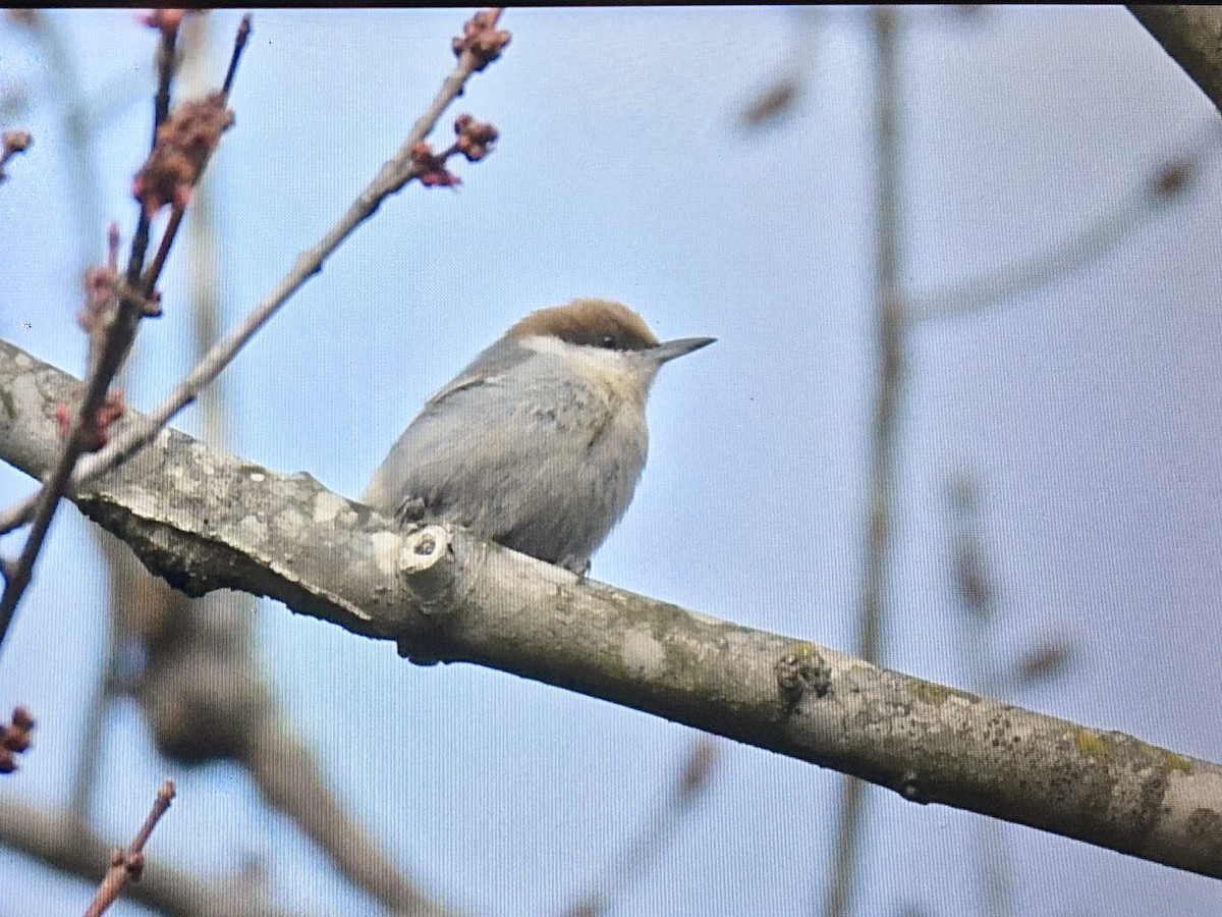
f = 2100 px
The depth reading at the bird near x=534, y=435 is 44 centimetres.
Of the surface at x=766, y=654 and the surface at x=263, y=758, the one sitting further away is the surface at x=263, y=758.
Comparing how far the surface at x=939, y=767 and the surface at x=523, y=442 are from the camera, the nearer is the surface at x=939, y=767.
